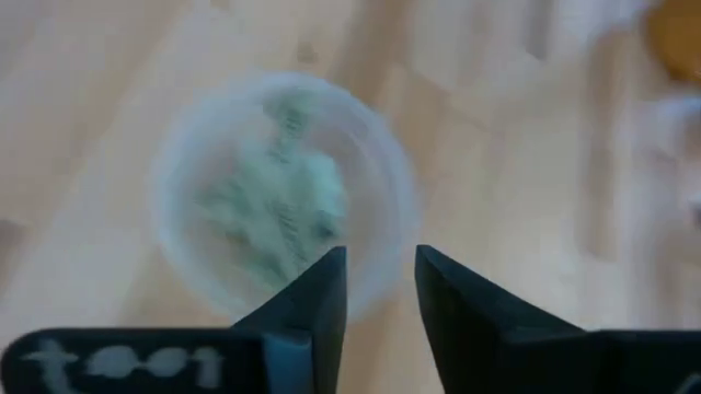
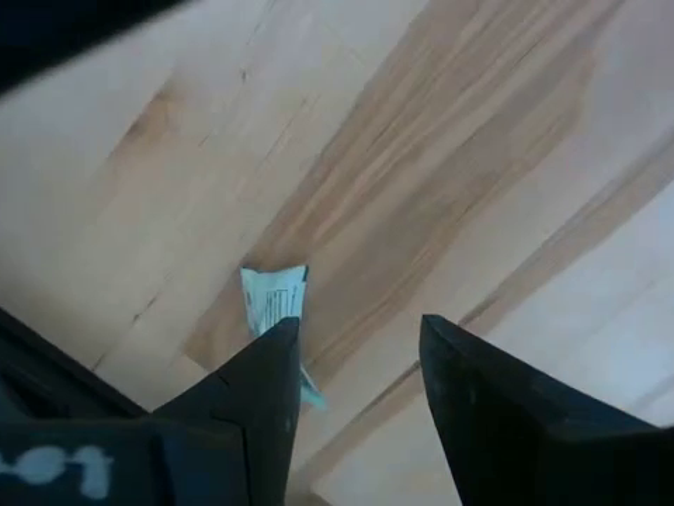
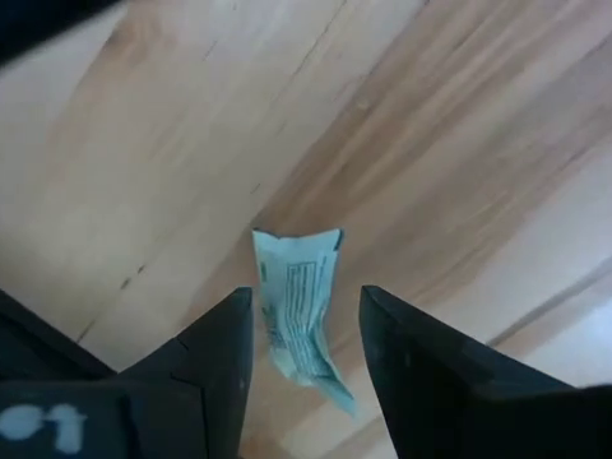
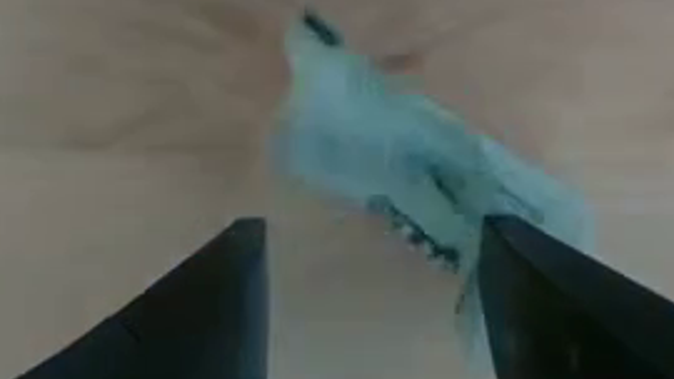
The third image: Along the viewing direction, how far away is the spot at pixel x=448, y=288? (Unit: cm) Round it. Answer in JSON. {"answer_cm": 12}
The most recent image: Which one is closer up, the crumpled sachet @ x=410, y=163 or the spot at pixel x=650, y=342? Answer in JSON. {"answer": "spot at pixel x=650, y=342"}
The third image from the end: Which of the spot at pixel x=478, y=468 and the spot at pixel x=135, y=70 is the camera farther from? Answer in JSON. {"answer": "spot at pixel x=135, y=70"}
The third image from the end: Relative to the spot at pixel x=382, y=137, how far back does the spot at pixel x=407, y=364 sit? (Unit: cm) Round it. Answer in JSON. {"answer_cm": 3}
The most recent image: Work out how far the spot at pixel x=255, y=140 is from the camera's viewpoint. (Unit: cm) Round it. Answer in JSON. {"answer_cm": 12}
